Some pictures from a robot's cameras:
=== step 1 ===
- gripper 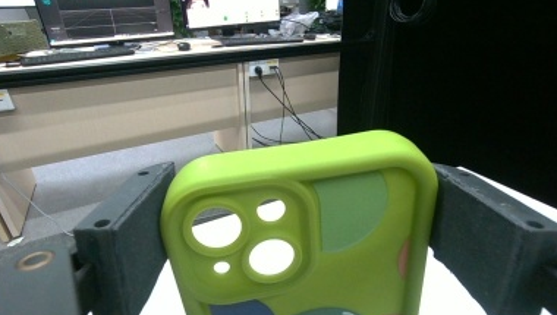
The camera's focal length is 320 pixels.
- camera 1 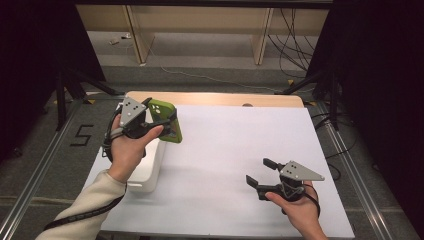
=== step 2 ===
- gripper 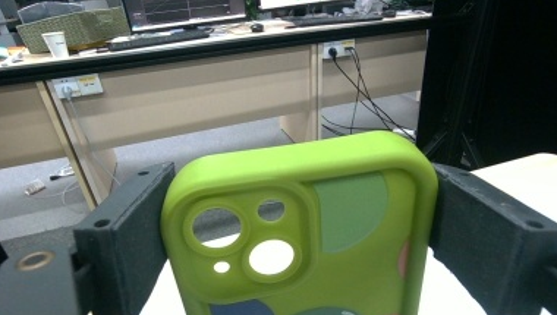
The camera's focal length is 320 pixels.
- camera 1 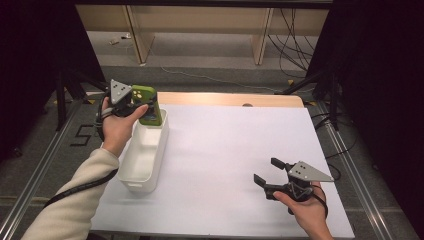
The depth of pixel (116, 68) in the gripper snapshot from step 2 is 0.92 meters.
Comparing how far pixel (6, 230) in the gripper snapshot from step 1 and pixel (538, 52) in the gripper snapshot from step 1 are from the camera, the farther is pixel (6, 230) in the gripper snapshot from step 1.
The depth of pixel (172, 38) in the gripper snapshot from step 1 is 1.79 meters.
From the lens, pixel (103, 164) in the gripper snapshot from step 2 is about 1.64 meters away.
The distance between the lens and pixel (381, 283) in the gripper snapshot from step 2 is 0.09 meters.
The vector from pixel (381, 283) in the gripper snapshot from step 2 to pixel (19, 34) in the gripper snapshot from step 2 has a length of 1.79 meters.
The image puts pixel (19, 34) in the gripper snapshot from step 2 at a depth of 1.34 meters.
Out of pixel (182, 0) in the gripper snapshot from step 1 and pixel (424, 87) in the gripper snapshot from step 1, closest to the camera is pixel (424, 87) in the gripper snapshot from step 1.
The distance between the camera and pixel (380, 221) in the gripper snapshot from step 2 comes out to 0.08 meters.
